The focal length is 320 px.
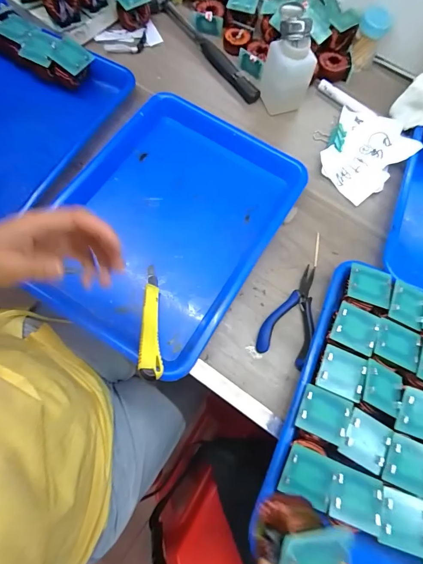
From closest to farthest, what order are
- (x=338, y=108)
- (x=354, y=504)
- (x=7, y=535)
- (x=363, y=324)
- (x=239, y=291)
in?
(x=7, y=535)
(x=354, y=504)
(x=363, y=324)
(x=239, y=291)
(x=338, y=108)

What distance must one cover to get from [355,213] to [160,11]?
48.6cm

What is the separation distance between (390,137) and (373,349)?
0.340m

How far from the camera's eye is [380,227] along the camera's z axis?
44.8 centimetres

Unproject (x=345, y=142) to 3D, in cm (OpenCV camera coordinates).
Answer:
(20.4, -21.3, 49.4)

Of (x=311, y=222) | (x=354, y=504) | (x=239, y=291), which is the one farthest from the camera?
(x=311, y=222)

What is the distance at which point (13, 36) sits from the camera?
45.5cm

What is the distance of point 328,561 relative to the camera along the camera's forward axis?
191mm

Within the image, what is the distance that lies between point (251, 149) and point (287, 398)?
13.17 inches

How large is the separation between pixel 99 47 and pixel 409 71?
1.675ft

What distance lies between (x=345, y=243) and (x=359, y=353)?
160 millimetres

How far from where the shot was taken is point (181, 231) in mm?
434

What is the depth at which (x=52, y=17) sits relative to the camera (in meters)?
0.480

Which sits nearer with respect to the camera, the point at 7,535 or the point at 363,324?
the point at 7,535

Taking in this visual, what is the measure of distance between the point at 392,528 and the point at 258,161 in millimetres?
438

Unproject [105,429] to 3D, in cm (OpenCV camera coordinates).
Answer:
(-13.6, 18.9, 41.6)

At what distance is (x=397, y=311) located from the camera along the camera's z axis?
1.179 feet

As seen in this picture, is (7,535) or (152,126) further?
(152,126)

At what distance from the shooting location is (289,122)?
0.513 meters

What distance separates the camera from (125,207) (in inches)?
17.14

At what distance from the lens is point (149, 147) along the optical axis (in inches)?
18.48

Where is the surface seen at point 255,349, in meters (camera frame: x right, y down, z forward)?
(0.053, 0.080, 0.385)

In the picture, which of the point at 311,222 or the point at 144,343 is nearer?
the point at 144,343
